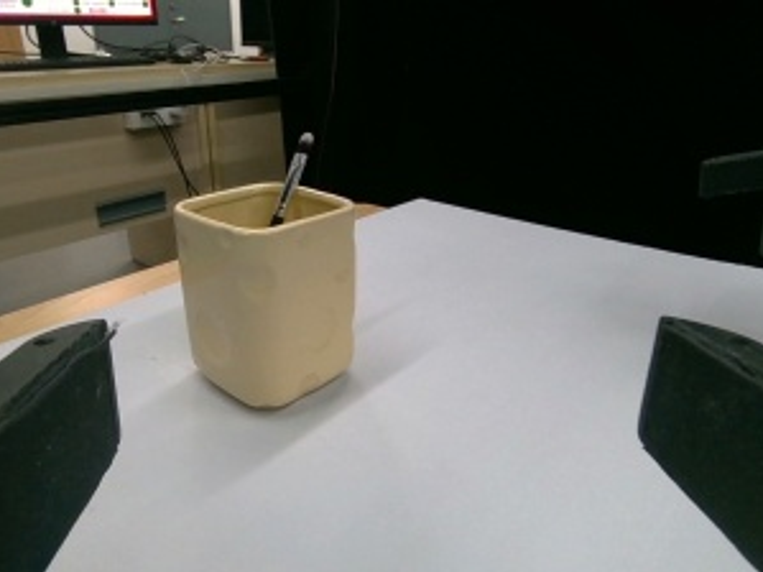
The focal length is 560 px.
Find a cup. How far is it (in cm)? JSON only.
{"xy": [269, 292], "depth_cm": 27.7}
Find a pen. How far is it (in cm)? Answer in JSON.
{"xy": [294, 180], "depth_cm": 33.9}
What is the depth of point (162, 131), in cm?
153.9
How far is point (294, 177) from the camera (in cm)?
33.9
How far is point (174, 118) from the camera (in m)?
1.554
